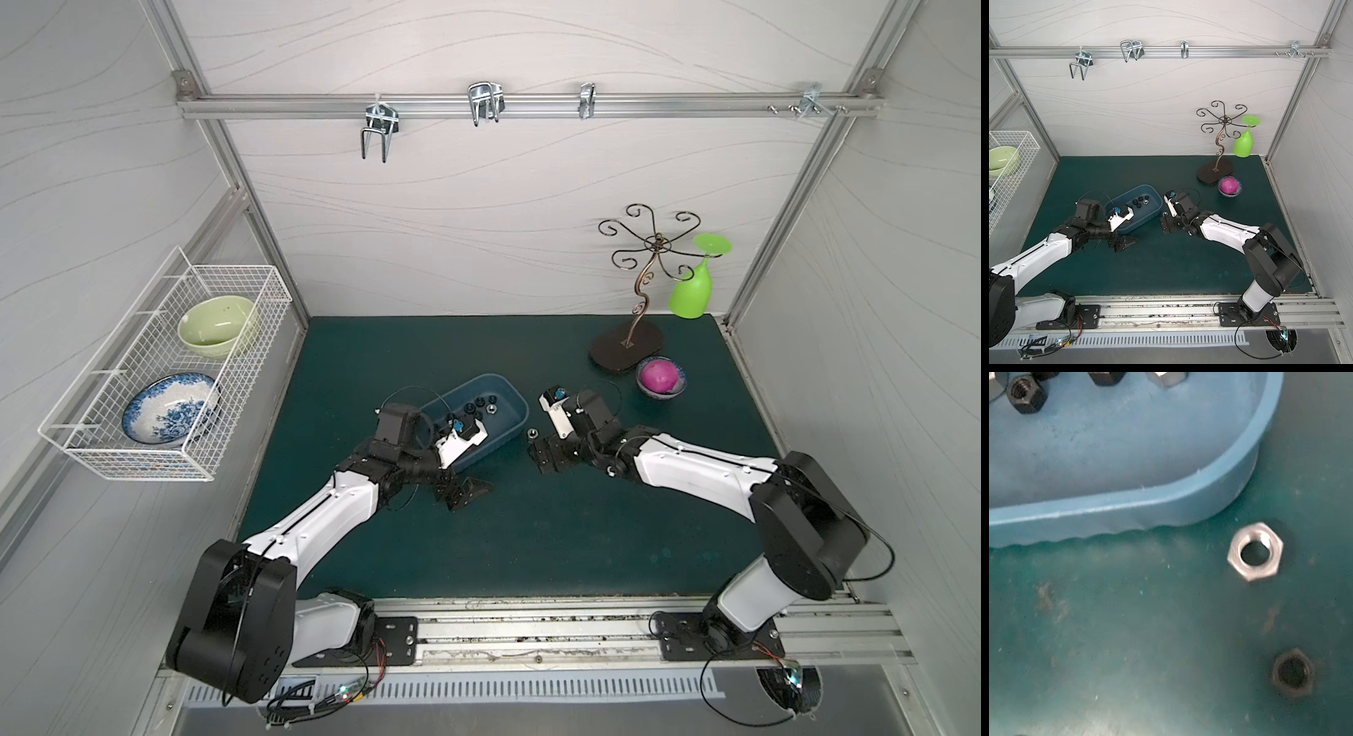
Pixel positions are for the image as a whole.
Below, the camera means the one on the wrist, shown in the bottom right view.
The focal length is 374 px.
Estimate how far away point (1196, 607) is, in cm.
18.4
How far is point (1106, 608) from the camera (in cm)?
18.9
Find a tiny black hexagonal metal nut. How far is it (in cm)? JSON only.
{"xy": [1293, 674], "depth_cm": 17.0}
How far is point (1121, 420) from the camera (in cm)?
21.4
